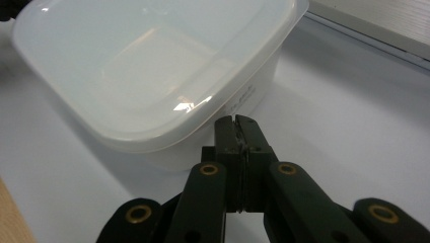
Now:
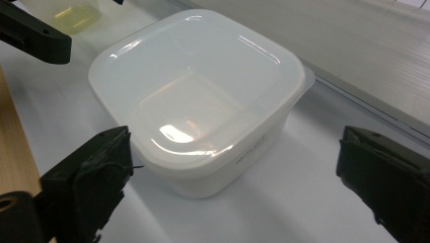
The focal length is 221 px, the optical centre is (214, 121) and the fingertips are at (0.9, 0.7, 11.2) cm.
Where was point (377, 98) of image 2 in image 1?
[383, 28]
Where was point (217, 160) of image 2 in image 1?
[194, 116]
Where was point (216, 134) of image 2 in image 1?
[187, 88]
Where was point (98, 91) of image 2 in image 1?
[30, 56]
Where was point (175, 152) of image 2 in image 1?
[142, 118]
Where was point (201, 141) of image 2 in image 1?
[171, 98]
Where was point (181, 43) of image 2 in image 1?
out of view
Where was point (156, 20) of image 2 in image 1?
out of view
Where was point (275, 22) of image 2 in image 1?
out of view
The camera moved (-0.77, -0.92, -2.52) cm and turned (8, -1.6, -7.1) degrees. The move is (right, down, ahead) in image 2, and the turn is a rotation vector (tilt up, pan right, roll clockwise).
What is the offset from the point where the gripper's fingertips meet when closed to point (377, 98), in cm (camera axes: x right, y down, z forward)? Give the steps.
In image 1: (383, 28)
Lens distortion: small
Without the rotation = (383, 28) rotated by (-8, 1.6, 7.1) degrees = (394, 82)
Shift in x = 394 - 377 = 17 px
Pixels from centre = 394 - 214 = 180 px
Depth = (focal length · move right - pixels from centre · move ahead) / shift = (221 · (-0.77) - 180 · (-2.52)) / 17 = (-170.17 - (-453.6)) / 17 = 283.43 / 17 = 16.7 cm
Right of the camera ≈ 12.5 cm
Down from the camera ≈ -1.7 cm
From the fingertips = (right, down, depth) - fingertips = (12.5, -1.7, 16.7) - (0.9, 0.7, 11.2) = (11.6, -2.4, 5.5) cm
Between the fingers? no
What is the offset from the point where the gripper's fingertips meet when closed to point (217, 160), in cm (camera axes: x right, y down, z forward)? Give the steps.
In image 1: (194, 116)
Lens distortion: small
Without the rotation = (194, 116) rotated by (-8, 1.6, 7.1) degrees = (199, 145)
Shift in x = 199 - 217 = -18 px
Pixels from centre = 199 - 214 = -15 px
Depth = (focal length · move right - pixels from centre · move ahead) / shift = (221 · (-0.77) - (-15) · (-2.52)) / (-18) = (-170.17 - 37.8) / (-18) = -207.97 / (-18) = 11.6 cm
Right of the camera = (x - centre x) · depth / focal length = (217 - 214) · 11.6 / 221 = 0.2 cm
Down from the camera = (y - centre y) · depth / focal length = (160 - 121) · 11.6 / 221 = 2.0 cm
From the fingertips = (right, down, depth) - fingertips = (0.2, 2.0, 11.6) - (0.9, 0.7, 11.2) = (-0.7, 1.3, 0.4) cm
Between the fingers? maybe
